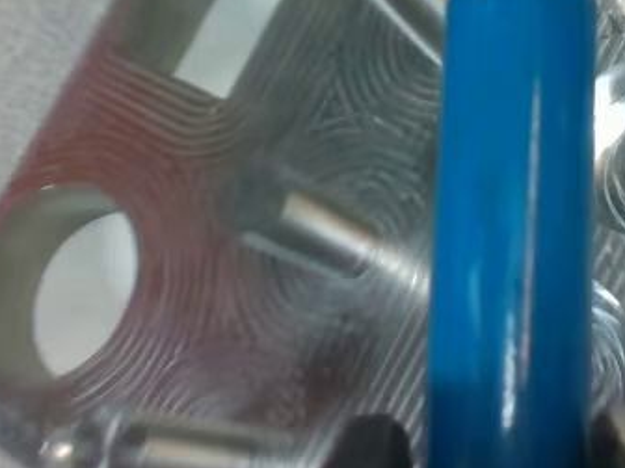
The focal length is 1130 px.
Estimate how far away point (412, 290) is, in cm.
24.7
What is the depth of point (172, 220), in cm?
27.4
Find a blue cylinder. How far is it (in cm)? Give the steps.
Location: (519, 244)
Edges: (432, 273), (590, 277)
Size in the image = sqrt((590 - 432)^2 + (277 - 273)^2) = 158 px
Physical size ≈ 1.4 cm
Depth = focal length * physical size / size in the image = 1130 * 1.4 / 158 = 10.0 cm
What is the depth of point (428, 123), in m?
0.256
